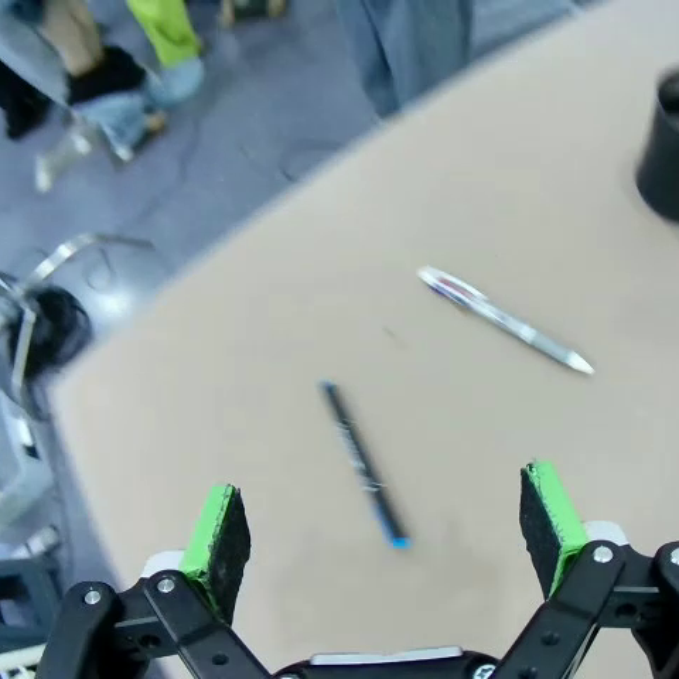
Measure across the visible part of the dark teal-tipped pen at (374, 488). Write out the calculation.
Actual size: about 13.5 cm
Opposite edges: (324, 382), (402, 547)
Size in the image = sqrt((402 - 324)^2 + (547 - 382)^2) = 183 px
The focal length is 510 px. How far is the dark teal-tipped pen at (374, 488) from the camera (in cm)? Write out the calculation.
Depth = focal length * actual size / size in the image = 510 * 13.5 / 183 = 37.6 cm
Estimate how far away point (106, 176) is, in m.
1.875
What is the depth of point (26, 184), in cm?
207.1
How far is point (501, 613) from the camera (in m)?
0.310
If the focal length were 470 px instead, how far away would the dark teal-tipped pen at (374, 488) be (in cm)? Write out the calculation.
Depth = focal length * actual size / size in the image = 470 * 13.5 / 183 = 34.7 cm
